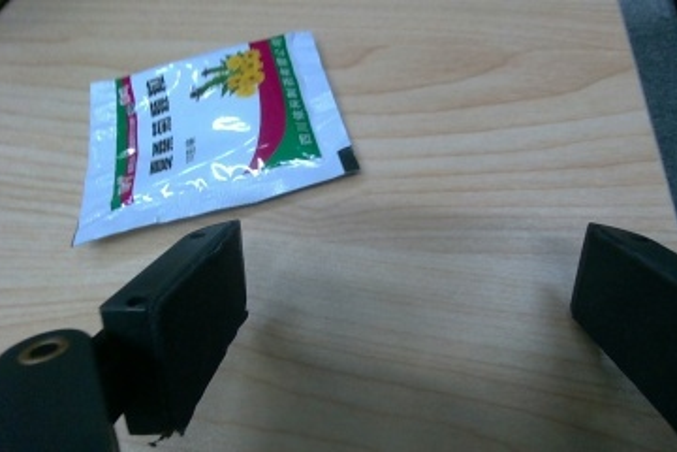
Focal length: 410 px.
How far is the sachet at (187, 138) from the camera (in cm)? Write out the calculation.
Physical span ≈ 8.5 cm
Edges: (86, 166), (335, 99)
Apparent span = √((335 - 86)² + (166 - 99)²) = 258 px
Distance = focal length × physical span / apparent span = 410 × 8.5 / 258 = 13.5 cm
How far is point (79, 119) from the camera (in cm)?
15.0
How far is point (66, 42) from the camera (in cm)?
17.4
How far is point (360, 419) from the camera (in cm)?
9.4
